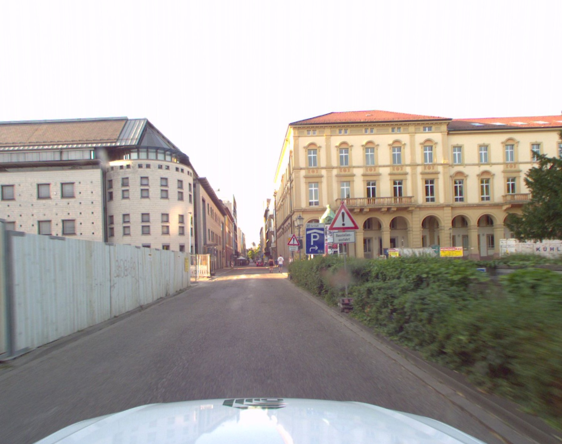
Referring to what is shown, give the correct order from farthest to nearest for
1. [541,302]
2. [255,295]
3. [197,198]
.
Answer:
1. [197,198]
2. [255,295]
3. [541,302]

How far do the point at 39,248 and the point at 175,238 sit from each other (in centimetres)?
3170

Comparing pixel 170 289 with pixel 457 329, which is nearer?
pixel 457 329

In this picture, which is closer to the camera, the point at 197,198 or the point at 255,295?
the point at 255,295

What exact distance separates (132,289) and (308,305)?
5.68 meters

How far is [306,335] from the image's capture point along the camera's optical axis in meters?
7.30

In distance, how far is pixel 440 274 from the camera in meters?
6.80

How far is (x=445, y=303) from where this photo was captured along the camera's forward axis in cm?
550

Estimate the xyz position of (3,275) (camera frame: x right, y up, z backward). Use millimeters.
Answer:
(-4388, -813, -5412)

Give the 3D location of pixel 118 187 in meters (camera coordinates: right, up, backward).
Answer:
(-16.47, 3.41, -36.25)

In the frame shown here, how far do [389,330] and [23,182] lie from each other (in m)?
39.7

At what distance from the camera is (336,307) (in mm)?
10717

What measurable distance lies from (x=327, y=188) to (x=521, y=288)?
41851mm

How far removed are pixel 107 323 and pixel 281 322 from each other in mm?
4347

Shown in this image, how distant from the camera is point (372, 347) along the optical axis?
6.48 metres

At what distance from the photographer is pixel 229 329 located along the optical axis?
7.91 metres

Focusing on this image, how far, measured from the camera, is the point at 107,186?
3693cm

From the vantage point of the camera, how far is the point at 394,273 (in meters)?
8.58

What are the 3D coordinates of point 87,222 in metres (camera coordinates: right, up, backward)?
(-19.12, -0.03, -34.91)

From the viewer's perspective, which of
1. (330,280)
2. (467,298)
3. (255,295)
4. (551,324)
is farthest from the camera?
(255,295)

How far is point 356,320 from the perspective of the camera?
8.51 meters

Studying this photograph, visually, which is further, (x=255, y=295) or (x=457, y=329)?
(x=255, y=295)

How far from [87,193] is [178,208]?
29.4 ft
